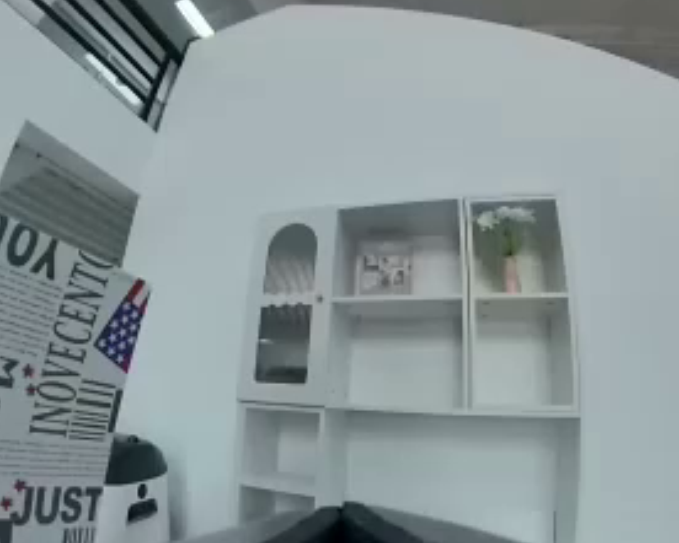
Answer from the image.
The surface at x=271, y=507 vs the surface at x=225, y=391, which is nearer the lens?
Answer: That would be the surface at x=271, y=507.
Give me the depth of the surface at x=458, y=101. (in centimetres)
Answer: 149.2 cm, roughly.
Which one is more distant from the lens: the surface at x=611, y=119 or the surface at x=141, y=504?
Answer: It's the surface at x=611, y=119.
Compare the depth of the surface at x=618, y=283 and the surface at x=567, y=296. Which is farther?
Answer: The surface at x=618, y=283, it's more distant.
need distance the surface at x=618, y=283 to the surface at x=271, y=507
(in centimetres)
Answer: Looks like 133.3 cm.
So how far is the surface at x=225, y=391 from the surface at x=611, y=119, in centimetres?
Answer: I get 186.6 cm.
